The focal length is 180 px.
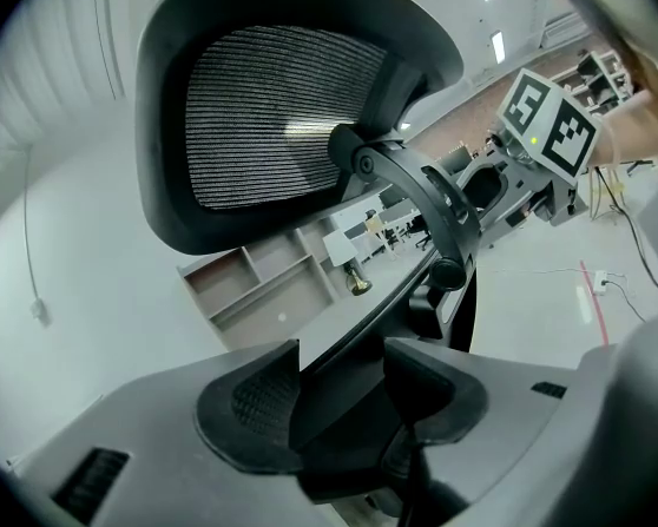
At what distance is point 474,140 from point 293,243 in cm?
549.9

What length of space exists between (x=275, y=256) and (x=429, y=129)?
582.1cm

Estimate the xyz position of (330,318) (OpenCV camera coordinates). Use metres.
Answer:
(0.007, 0.296, 0.928)

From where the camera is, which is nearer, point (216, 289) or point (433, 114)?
point (216, 289)

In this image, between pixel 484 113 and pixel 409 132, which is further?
pixel 409 132

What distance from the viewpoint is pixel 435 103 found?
118.41 inches

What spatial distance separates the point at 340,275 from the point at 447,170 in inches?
88.96

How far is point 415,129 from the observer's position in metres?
3.992

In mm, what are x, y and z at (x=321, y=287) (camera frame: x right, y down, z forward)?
(-48, 145, 1084)

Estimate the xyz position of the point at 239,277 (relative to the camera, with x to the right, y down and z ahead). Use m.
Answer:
(-0.455, 0.074, 0.869)

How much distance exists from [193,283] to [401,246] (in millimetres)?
4120

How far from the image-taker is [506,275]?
4.007 feet

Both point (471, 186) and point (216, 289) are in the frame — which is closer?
point (471, 186)

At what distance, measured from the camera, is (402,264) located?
3051 mm

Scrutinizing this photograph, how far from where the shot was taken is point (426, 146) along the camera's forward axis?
426.2 cm

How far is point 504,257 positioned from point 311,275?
2047 millimetres

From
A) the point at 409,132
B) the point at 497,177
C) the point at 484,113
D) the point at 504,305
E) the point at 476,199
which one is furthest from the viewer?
the point at 409,132

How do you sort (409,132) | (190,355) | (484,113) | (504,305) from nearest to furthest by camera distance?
1. (190,355)
2. (504,305)
3. (484,113)
4. (409,132)

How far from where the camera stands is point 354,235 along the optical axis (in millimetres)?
4410

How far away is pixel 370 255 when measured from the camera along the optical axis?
189.86 inches

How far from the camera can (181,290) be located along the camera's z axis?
0.699 metres

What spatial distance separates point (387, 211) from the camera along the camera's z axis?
10.100 ft

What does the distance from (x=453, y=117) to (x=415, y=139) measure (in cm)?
132.5
